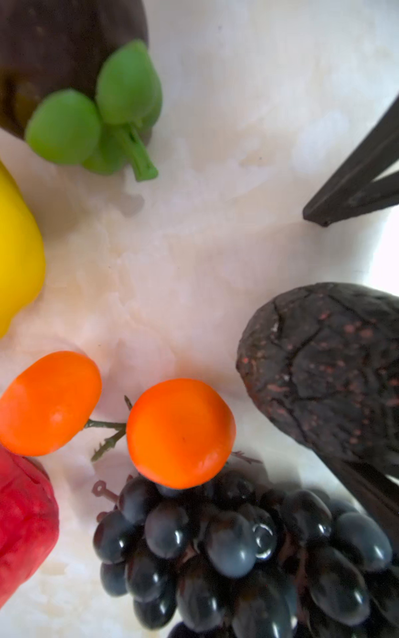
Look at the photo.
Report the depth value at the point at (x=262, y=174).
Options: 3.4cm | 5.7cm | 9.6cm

9.6cm

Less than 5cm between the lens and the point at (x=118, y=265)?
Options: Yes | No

No

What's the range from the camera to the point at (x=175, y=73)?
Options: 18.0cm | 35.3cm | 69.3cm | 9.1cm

9.1cm

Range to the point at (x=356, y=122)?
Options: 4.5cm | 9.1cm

9.1cm

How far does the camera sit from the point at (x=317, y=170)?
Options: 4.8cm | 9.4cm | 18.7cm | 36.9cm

9.4cm

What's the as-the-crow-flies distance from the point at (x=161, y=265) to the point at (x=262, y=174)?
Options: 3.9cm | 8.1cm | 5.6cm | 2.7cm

5.6cm

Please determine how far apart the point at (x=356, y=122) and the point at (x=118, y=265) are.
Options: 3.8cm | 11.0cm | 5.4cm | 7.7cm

11.0cm

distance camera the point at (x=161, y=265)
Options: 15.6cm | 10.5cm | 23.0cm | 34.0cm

10.5cm

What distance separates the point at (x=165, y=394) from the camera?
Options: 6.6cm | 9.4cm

9.4cm

